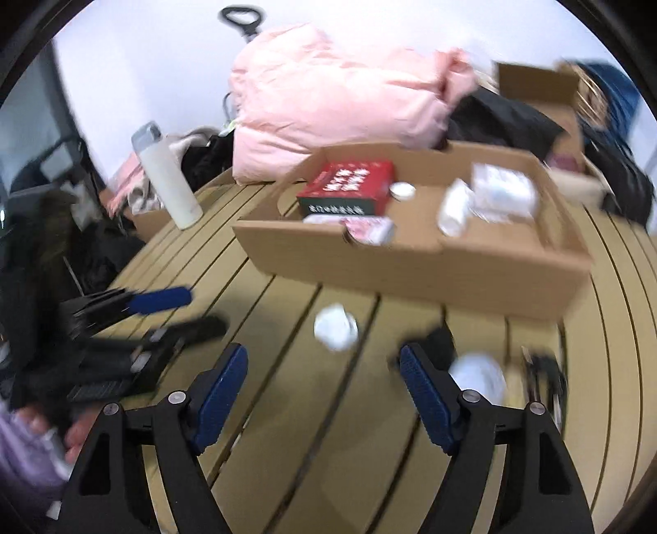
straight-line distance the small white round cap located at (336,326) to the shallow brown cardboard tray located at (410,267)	2.8 in
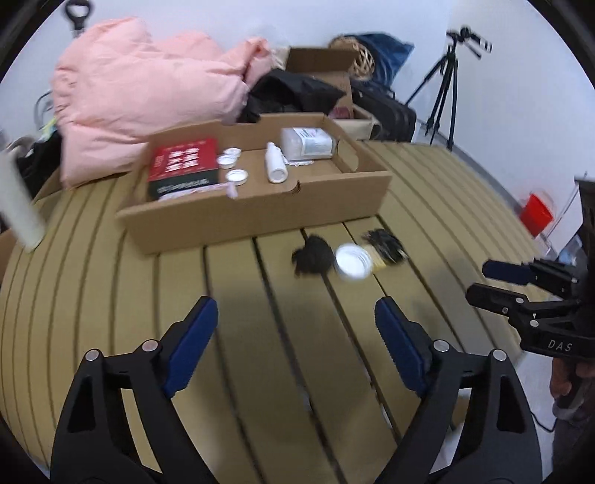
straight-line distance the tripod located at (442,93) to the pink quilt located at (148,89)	46.0 in
